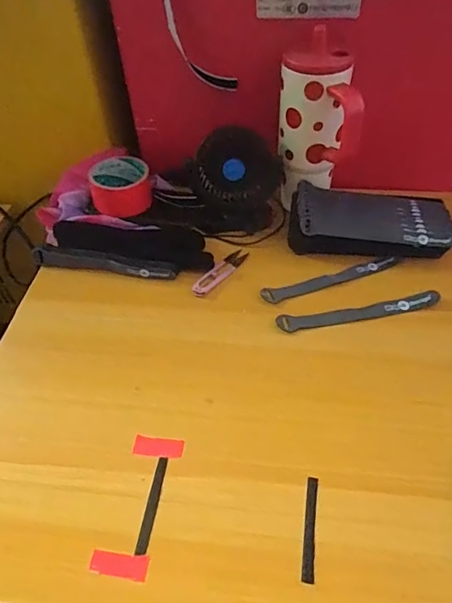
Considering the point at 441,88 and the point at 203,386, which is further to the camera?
the point at 441,88

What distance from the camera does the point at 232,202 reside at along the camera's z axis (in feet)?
2.168

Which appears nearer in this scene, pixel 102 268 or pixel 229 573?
pixel 229 573

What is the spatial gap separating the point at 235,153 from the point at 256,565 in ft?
1.604

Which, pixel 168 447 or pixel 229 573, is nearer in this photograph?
pixel 229 573

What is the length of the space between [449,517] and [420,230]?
0.344 m

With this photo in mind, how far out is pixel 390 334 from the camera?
52.1cm

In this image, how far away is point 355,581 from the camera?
35.7 cm

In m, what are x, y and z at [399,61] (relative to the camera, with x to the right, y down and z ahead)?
(0.222, -0.306, 0.587)

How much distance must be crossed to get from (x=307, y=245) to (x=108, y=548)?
1.405 feet

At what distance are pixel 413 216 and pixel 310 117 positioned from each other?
185 millimetres

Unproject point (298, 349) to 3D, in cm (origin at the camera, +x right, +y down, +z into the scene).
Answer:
(8.3, 5.5, 52.3)

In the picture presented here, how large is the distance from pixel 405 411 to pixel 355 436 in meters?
0.059

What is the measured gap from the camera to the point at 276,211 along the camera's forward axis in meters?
0.683

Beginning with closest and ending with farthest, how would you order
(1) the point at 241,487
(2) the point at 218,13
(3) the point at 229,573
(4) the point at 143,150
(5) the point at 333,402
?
(3) the point at 229,573
(1) the point at 241,487
(5) the point at 333,402
(2) the point at 218,13
(4) the point at 143,150

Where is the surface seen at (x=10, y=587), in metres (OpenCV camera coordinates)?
(-0.180, 0.238, 0.383)

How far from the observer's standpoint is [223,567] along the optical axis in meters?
0.381

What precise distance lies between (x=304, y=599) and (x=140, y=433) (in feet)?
0.675

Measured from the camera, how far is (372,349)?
1.681ft

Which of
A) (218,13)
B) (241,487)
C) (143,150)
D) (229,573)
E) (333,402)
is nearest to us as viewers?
(229,573)

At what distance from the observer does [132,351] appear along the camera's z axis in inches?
20.64

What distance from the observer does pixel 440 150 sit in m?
0.669

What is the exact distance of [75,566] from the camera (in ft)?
1.272
